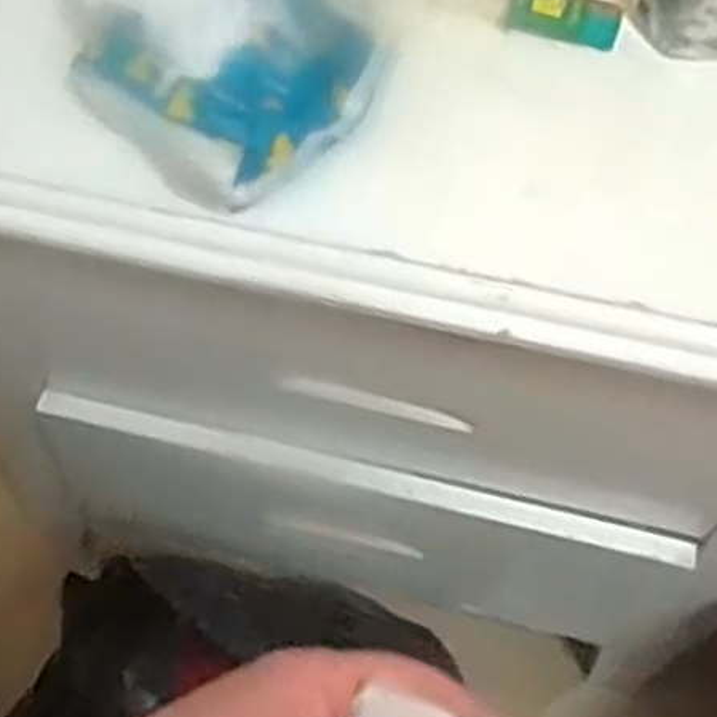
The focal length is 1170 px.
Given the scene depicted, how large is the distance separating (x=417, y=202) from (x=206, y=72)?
0.101m

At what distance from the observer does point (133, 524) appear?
2.810 ft

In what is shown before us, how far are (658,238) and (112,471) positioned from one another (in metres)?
0.479

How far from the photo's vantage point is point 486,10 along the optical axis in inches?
19.79

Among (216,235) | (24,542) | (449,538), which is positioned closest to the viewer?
(216,235)

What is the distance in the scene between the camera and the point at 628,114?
1.644 feet

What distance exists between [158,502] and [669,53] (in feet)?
1.673

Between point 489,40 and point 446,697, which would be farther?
point 489,40

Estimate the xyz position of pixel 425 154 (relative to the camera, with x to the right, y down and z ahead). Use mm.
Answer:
(27, -84, 485)

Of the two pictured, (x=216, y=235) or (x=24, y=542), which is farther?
(x=24, y=542)

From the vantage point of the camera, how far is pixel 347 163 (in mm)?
474

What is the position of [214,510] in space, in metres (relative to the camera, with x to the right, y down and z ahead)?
(-0.109, 0.114, 0.879)

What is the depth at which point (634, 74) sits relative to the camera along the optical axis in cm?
50.4

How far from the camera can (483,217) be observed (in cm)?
48.7

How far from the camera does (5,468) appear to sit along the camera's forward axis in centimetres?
79.7

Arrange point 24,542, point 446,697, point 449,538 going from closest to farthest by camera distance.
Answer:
1. point 446,697
2. point 24,542
3. point 449,538

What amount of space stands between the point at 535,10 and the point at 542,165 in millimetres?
68

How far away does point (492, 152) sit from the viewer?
0.492m

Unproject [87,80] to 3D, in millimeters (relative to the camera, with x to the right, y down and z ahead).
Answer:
(-108, -110, 456)

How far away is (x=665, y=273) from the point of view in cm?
48.4

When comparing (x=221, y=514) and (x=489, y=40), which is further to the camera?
(x=221, y=514)

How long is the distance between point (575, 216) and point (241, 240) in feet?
0.454

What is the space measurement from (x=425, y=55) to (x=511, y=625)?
518 mm
